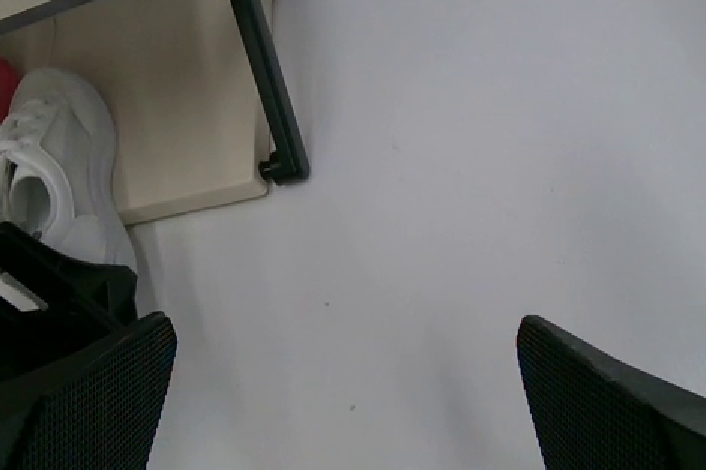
(1) In which direction, left or right, would the white shoe @ 44,173 need to slide to be horizontally centred in this wrist-camera image?
Solution: Right.
(2) After a forward step of 40 cm, would the gripper's fingertips sit beyond the white shoe @ 44,173? Write 1 for yes and 0 for no.
Solution: 1
